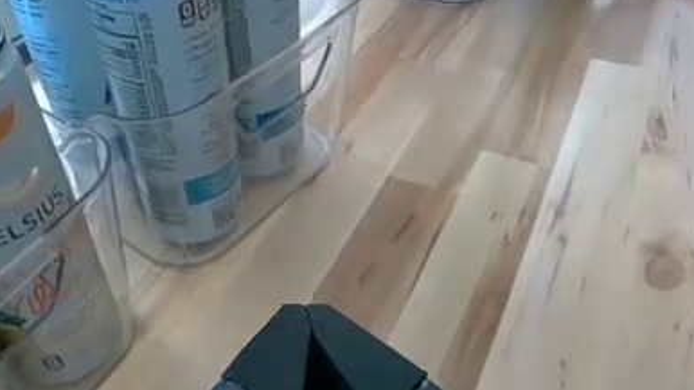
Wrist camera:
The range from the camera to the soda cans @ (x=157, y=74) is 23.7 cm.
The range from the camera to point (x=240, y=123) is 30.5 cm.
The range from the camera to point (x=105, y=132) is 25.0 cm.
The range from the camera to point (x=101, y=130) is 24.9 cm.
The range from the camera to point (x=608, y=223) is 34.6 cm.
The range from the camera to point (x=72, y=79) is 25.2 cm.
